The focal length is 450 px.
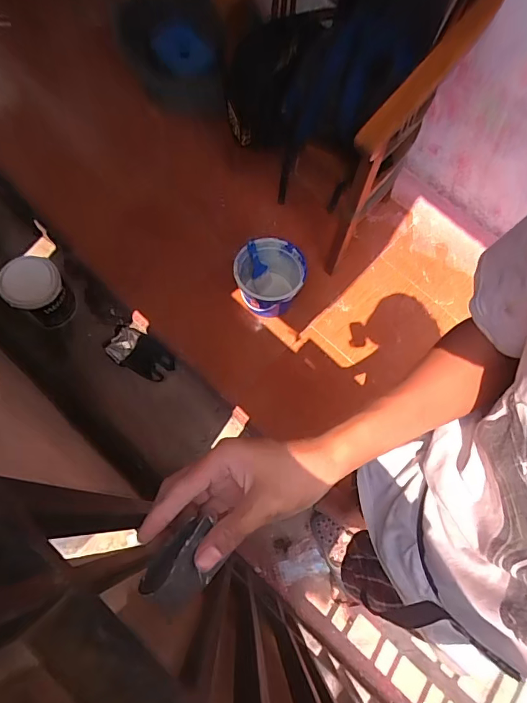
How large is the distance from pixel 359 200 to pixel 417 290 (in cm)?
50.3

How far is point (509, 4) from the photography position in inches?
47.61

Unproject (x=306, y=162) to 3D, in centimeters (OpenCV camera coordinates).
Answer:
(13.3, -56.6, 140.5)

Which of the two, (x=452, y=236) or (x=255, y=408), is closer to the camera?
(x=255, y=408)

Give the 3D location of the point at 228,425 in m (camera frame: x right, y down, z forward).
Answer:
(-0.121, 0.261, 1.582)

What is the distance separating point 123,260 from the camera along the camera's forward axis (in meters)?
1.860

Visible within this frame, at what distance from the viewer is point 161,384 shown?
5.387 ft

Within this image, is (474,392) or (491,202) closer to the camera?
(474,392)

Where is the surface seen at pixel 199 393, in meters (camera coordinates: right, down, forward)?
(-0.229, 0.155, 1.641)

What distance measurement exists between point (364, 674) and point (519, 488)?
1.356m

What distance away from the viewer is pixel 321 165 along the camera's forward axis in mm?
1428

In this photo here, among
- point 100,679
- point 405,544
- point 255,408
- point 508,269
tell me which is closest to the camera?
point 100,679

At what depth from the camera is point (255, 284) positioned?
1.671 metres

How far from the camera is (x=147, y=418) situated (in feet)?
5.151

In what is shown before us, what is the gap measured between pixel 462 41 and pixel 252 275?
867mm

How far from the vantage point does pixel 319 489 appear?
33.2cm

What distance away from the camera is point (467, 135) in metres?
1.628

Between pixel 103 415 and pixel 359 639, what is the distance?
43.14 inches

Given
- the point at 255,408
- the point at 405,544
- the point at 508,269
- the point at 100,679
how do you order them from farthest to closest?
the point at 255,408
the point at 405,544
the point at 508,269
the point at 100,679

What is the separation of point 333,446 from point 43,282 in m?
1.494

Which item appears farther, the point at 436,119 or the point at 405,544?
the point at 436,119

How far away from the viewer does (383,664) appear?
135.5 cm

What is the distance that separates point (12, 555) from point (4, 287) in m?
1.461
